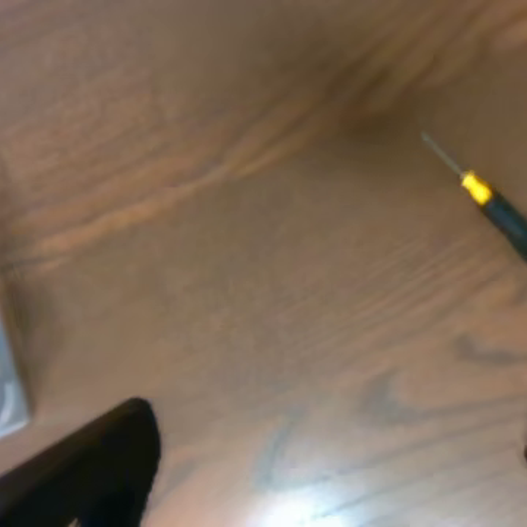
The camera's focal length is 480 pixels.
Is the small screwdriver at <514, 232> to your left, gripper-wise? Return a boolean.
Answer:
false
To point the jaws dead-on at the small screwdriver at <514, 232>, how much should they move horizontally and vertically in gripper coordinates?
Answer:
right: 125 millimeters; down: 49 millimeters
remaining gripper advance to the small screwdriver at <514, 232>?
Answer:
around 242 millimeters
